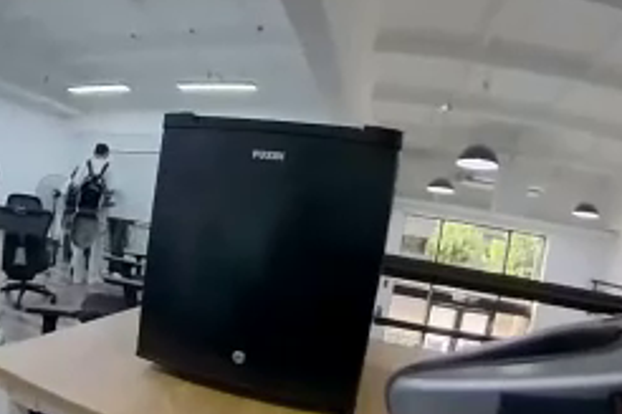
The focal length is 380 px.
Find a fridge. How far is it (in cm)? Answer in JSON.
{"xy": [266, 251], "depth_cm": 63.6}
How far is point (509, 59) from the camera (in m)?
4.04
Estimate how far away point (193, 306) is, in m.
0.67
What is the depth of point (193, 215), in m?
0.66
